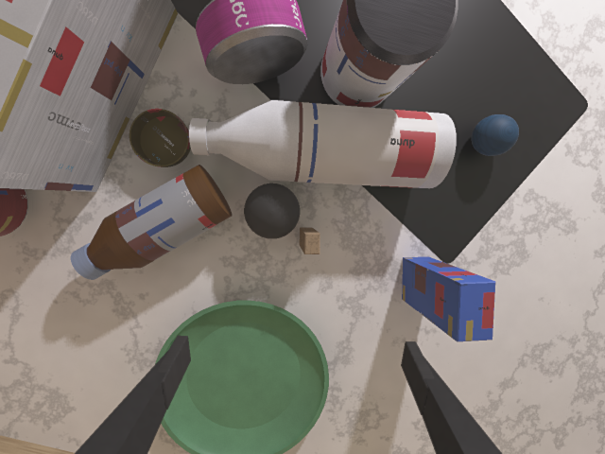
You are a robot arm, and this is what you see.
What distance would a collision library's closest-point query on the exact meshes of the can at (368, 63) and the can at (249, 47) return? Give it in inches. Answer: 0.7
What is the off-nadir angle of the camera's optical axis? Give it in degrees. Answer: 8
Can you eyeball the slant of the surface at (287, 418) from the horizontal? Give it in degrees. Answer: 23
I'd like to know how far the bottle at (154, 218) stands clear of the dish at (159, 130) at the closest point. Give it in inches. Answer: 0.5
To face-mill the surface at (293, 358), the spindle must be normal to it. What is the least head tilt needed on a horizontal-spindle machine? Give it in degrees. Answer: 88
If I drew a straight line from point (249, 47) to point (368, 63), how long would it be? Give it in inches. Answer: 3.4
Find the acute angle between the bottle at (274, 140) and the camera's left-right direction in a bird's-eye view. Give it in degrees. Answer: 3
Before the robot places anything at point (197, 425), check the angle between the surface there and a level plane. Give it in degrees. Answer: 24
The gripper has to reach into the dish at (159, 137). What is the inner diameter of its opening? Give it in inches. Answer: 1.9
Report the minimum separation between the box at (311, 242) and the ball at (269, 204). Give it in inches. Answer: 0.3
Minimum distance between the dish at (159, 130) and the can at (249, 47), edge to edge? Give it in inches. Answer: 1.9
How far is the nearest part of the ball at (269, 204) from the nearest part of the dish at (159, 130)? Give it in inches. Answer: 2.7
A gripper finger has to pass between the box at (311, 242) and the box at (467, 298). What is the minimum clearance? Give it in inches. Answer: 3.9
